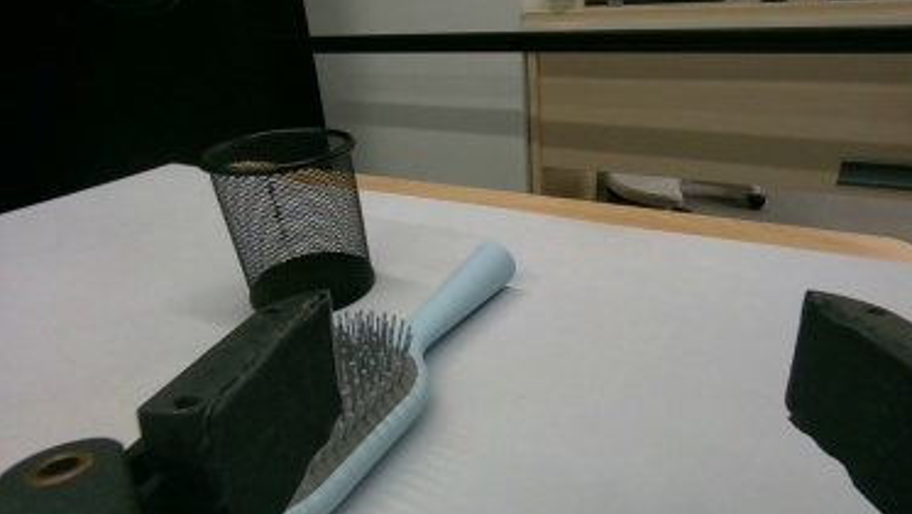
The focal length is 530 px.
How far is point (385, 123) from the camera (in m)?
1.731
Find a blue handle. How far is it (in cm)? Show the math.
Position in the image: (482, 275)
Endpoints: (442, 283), (470, 311)
Apparent size = √((470 - 442)² + (311 - 283)²) = 40 px
Physical size ≈ 2.3 cm
Distance from the camera = focal length · physical size / apparent size = 530 · 2.3 / 40 = 30.5 cm
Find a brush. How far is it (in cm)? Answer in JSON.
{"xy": [385, 343], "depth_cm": 25.0}
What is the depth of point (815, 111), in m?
1.223
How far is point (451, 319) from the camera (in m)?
0.304
